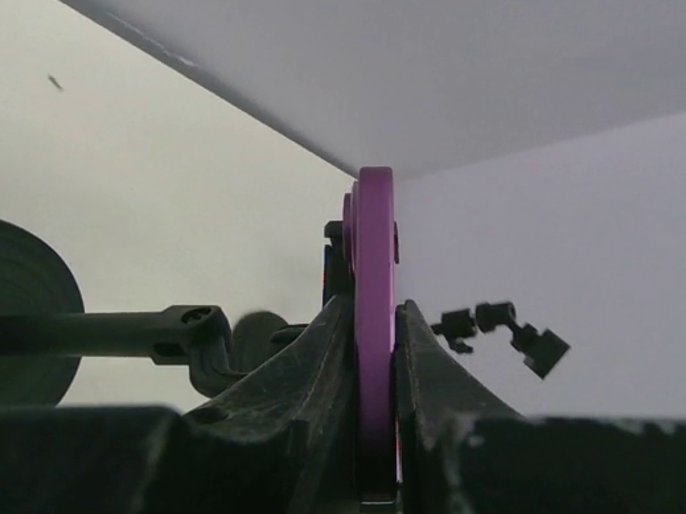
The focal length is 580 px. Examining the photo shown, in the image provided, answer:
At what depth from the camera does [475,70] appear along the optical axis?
64.0 cm

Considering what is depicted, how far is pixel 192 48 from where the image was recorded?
1.851ft

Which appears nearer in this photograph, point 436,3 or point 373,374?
point 373,374

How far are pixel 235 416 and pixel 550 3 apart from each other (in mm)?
568

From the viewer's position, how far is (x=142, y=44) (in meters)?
0.544

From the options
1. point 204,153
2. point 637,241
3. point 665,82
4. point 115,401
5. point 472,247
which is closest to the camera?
point 115,401

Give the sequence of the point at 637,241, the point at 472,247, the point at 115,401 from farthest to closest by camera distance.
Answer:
the point at 472,247 > the point at 637,241 > the point at 115,401

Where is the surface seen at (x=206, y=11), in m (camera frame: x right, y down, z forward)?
(-0.119, -0.217, 0.513)

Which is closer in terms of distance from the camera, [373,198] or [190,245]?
[373,198]

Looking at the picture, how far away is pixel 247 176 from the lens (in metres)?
0.641

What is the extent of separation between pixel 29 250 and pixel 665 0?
23.10 inches

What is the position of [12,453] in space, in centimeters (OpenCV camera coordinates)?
(-1.9, 1.1, 3.4)

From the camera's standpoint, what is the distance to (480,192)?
0.913 meters

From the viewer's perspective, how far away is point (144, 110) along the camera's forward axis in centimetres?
51.6

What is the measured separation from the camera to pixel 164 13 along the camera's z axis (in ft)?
1.680

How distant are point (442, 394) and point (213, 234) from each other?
50.5 cm

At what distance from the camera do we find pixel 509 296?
34.21 inches

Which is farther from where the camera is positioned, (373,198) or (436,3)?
(436,3)

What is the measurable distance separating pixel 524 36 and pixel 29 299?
511 mm

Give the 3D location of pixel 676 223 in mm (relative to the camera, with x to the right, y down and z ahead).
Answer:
(479, -47, 778)

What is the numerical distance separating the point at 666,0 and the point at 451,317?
384 mm

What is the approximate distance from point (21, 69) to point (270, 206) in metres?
0.301

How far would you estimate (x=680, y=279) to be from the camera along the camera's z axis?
0.766m
